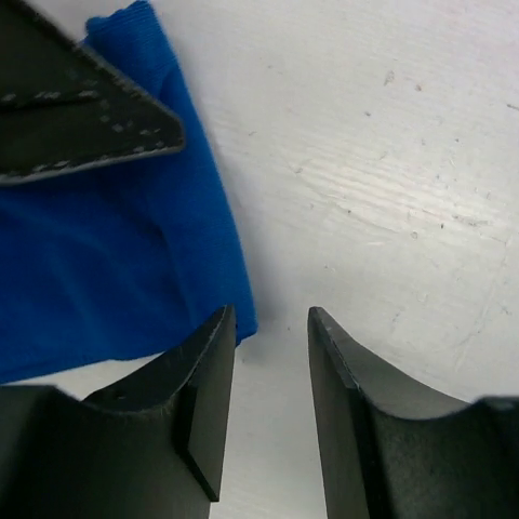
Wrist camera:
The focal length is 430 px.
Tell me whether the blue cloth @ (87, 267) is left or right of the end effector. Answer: left
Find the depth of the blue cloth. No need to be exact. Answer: 20 cm
